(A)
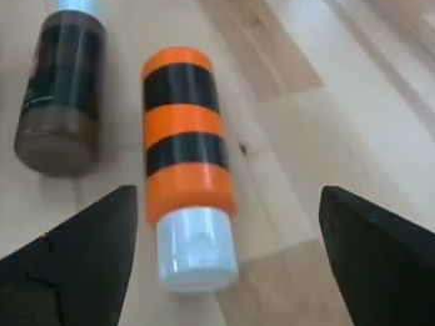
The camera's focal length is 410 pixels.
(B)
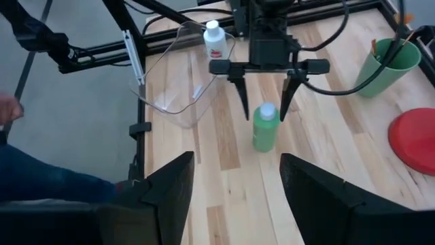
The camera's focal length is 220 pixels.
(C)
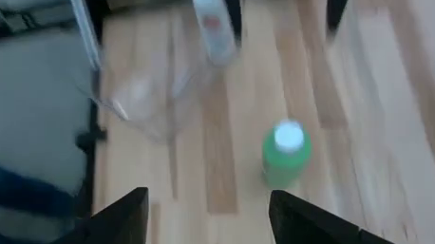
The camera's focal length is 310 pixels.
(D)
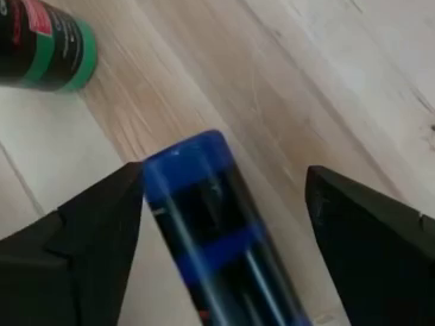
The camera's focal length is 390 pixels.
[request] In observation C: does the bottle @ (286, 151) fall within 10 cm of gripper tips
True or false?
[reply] False
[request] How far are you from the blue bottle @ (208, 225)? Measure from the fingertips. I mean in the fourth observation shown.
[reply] 2.0 cm
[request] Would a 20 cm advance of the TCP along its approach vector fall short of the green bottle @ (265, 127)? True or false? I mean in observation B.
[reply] True
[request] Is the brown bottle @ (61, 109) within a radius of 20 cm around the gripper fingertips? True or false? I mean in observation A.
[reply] True
